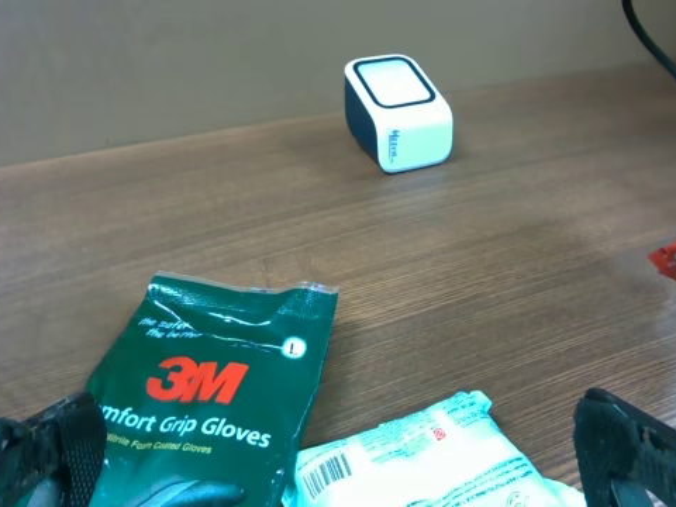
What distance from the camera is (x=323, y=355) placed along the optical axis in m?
0.271

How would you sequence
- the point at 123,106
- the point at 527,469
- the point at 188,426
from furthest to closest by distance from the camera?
the point at 123,106
the point at 188,426
the point at 527,469

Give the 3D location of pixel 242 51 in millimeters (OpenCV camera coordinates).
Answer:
(-113, -240, 543)

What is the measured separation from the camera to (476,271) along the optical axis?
14.17 inches

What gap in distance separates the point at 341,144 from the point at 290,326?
0.311 metres

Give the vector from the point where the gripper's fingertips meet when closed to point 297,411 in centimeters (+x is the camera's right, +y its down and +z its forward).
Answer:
(-2.1, 4.9, 14.5)

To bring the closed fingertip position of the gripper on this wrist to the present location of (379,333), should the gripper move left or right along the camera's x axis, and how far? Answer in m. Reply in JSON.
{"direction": "right", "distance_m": 0.028}

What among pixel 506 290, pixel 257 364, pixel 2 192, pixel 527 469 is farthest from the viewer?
pixel 2 192

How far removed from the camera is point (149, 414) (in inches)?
9.67

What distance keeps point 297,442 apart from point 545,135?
1.597 feet

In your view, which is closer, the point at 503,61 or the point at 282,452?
the point at 282,452

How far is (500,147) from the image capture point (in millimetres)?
528

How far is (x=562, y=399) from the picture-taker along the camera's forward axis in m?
0.268

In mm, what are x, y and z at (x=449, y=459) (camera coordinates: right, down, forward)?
(52, 95, 210)

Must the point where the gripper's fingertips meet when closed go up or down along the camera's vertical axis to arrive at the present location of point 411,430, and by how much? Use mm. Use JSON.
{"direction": "down", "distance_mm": 54}

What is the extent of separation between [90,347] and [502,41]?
64.9 centimetres

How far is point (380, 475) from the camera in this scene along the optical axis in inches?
8.23

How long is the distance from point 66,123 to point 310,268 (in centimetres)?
36.4

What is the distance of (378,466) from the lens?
0.212 meters

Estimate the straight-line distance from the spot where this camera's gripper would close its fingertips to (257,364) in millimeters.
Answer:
182

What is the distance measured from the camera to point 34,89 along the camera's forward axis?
49.2 centimetres

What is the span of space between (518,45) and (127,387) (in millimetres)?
682

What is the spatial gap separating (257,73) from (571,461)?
1.693 feet

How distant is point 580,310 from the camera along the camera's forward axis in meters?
0.324

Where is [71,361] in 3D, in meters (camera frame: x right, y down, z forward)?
(-0.176, 0.071, 0.301)

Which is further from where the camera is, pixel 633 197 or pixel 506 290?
pixel 633 197

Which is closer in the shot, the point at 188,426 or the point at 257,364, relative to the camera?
the point at 188,426
